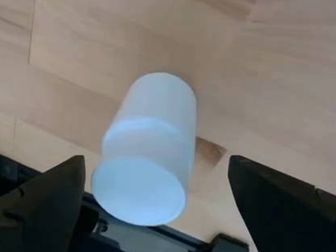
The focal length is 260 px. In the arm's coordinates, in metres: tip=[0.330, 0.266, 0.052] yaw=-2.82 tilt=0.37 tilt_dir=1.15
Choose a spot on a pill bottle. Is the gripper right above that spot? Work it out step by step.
Pill bottle: pixel (144, 153)
Spot straight below the gripper: (155, 164)
Offset right in the image ≈ -0.003 m
Offset up in the image ≈ 0.018 m
Image right, in the arm's axes = (cos(yaw), sin(yaw)) = (cos(-2.82), sin(-2.82)) = (-0.949, -0.316)
Image up, in the arm's axes = (-sin(yaw), cos(yaw)) = (0.316, -0.949)
Move = offset right * image right + offset up * image up = -0.003 * (-0.949, -0.316) + 0.018 * (0.316, -0.949) = (0.009, -0.016) m
Target = tip + move = (0.330, 0.266) + (0.009, -0.016) = (0.339, 0.250) m
Distance to move = sqrt(0.009^2 + (-0.016)^2) = 0.018 m
Lined up (within 0.02 m)? 0.018 < 0.02, so yes
